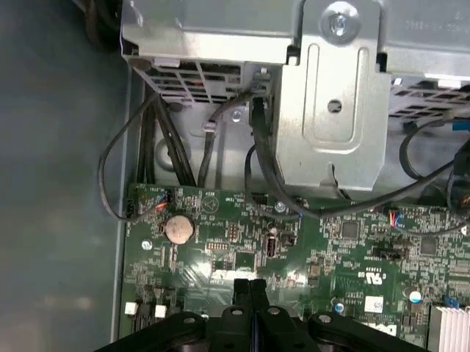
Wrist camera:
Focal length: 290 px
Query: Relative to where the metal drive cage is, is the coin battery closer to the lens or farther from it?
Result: farther
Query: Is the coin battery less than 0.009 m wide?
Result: no
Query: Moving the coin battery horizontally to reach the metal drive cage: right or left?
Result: right
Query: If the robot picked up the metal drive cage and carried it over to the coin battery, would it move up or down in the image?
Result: down
